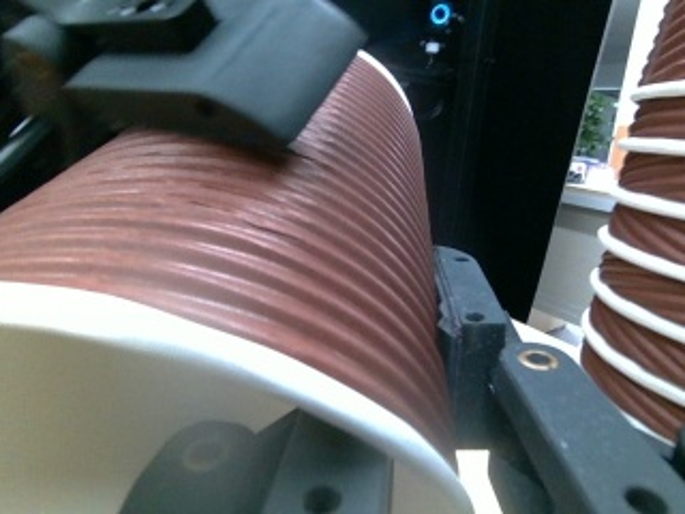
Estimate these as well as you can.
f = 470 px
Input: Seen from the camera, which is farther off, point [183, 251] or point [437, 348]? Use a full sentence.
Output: Of point [183, 251] and point [437, 348], the one sitting further away is point [437, 348].
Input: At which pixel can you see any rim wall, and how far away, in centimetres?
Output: [397, 407], 5.9 centimeters
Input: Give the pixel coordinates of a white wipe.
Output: I can't spot any white wipe.
